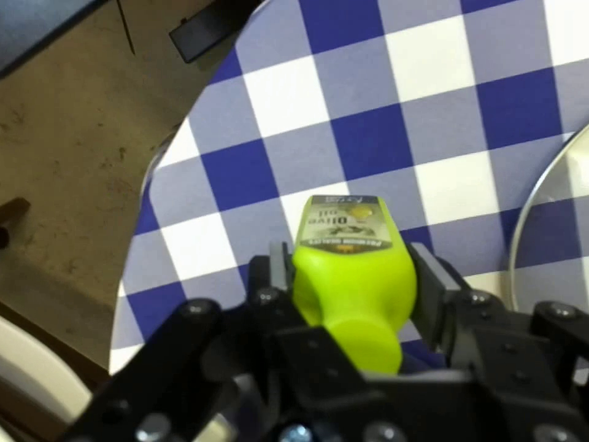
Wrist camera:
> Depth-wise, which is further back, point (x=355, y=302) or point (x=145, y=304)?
point (x=145, y=304)
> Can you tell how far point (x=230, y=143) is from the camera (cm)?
approx. 28.8 centimetres
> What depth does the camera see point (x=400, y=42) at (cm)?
approx. 26.8 centimetres
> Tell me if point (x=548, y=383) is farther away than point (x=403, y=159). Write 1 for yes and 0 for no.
0
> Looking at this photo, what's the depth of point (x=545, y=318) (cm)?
approx. 12.2 centimetres
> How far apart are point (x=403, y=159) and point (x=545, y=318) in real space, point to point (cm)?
approx. 17.5 centimetres
